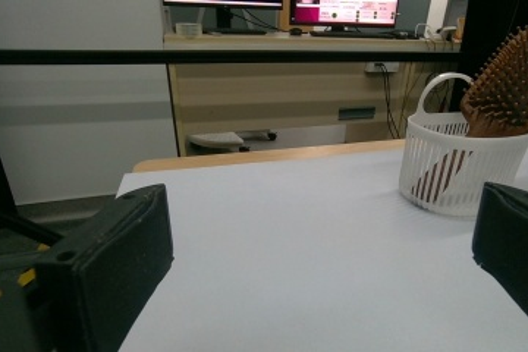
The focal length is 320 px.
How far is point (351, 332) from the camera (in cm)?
21.7
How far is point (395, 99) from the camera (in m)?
1.68
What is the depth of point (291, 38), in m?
1.40
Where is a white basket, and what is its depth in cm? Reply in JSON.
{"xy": [451, 162], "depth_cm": 32.5}
